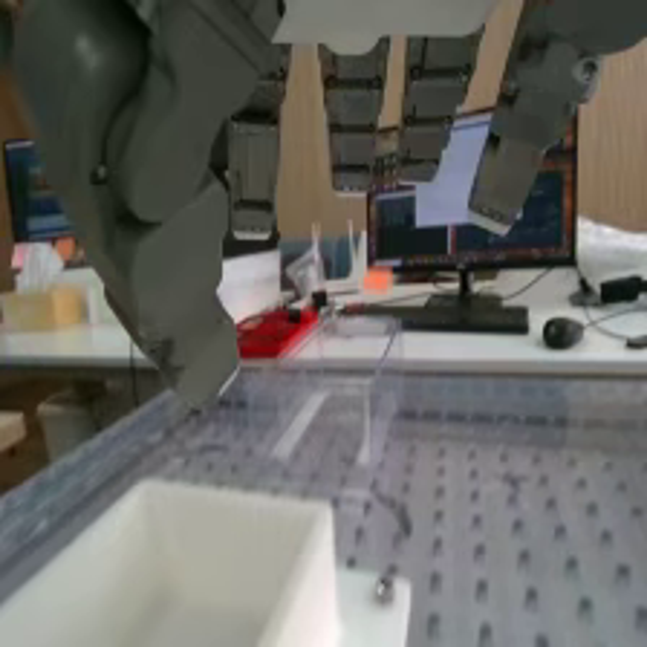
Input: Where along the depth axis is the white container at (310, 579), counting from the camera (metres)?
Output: Approximately 0.203 m
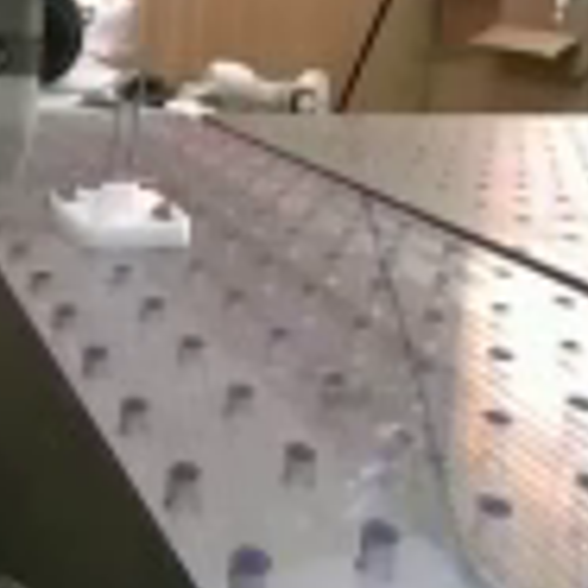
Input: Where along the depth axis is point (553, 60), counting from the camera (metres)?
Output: Approximately 2.876 m
